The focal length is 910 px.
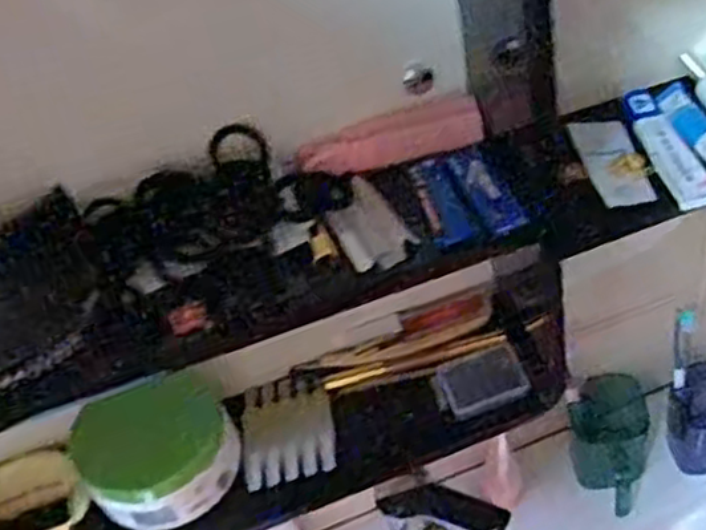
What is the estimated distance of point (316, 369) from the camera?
27.75 inches

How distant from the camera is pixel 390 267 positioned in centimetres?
51.4

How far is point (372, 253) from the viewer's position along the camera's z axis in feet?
1.69

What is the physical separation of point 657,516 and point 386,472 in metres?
0.33

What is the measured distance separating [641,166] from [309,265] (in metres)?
0.22

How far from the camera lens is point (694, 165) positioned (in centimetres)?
54.2

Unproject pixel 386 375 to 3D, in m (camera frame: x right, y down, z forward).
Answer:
(0.029, 0.081, 0.684)

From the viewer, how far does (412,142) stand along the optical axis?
0.56m

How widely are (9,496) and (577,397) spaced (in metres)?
0.48

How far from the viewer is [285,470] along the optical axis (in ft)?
2.14

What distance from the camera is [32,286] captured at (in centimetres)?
52.3

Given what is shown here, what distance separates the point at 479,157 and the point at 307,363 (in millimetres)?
234

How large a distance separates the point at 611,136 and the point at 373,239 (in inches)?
7.08

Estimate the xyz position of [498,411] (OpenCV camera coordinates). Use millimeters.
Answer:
(109, 108, 663)

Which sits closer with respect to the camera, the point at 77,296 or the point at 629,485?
the point at 77,296

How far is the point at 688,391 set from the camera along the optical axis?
839 mm

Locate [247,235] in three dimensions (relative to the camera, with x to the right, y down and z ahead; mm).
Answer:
(-53, -16, 532)

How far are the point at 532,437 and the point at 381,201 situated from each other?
417 mm

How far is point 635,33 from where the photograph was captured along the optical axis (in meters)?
0.62
